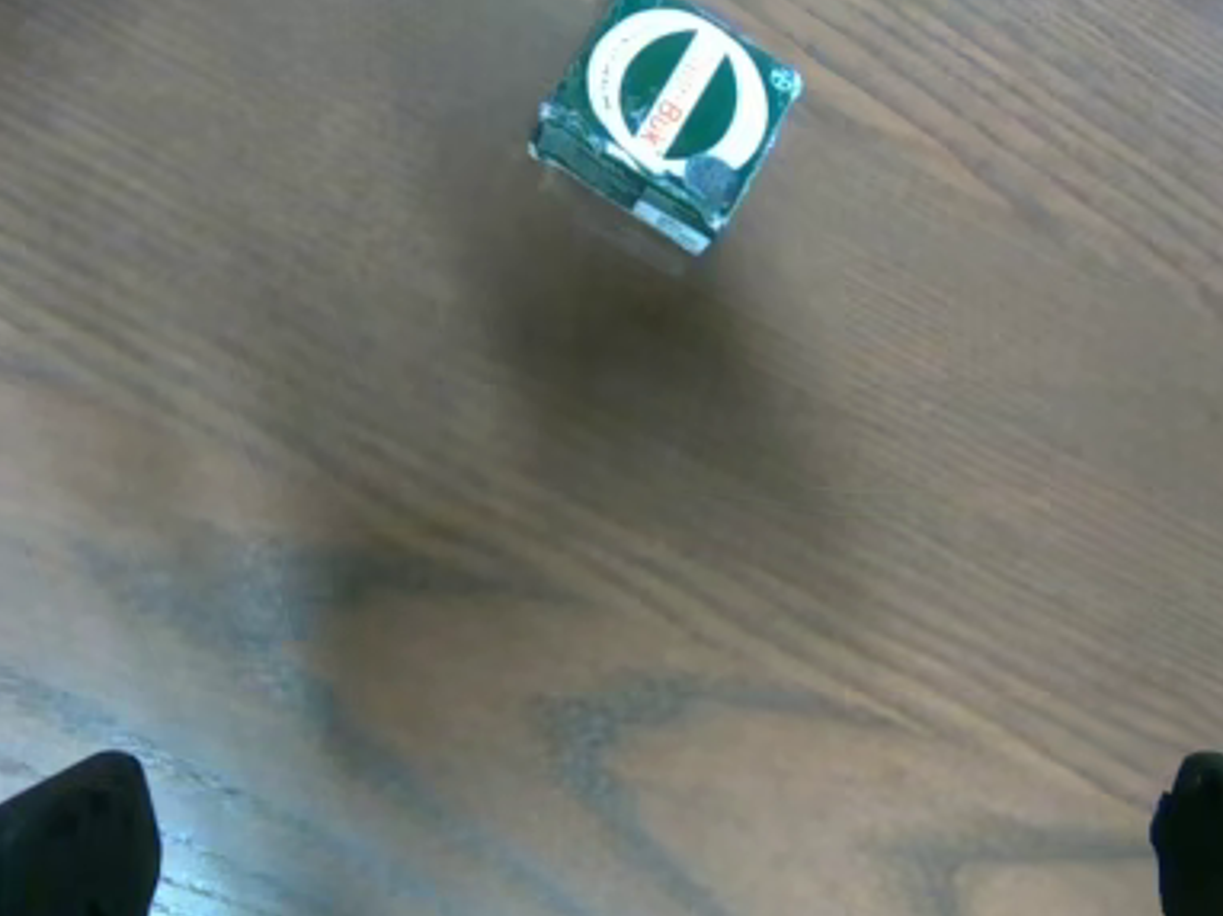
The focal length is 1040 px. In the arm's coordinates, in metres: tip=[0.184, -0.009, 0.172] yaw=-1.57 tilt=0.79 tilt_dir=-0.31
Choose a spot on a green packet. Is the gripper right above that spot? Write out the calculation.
Green packet: at (673, 97)
Going straight down, the gripper lands at: (428, 775)
Offset right in the image ≈ 0.055 m
Offset up in the image ≈ 0.192 m
Image right, in the arm's axes = (cos(yaw), sin(yaw)) = (cos(-1.57), sin(-1.57)) = (0.001, -1.000)
Image up, in the arm's axes = (-sin(yaw), cos(yaw)) = (1.000, 0.001)
Move = offset right × image right + offset up × image up = 0.055 × (0.001, -1.000) + 0.192 × (1.000, 0.001) = (0.192, -0.055) m
New position = tip + move = (0.184, -0.009) + (0.192, -0.055) = (0.376, -0.064) m
Distance to move = √(0.192² + (-0.055)²) = 0.200 m
Lined up (within 0.02 m)? 0.200 ≥ 0.02, so no
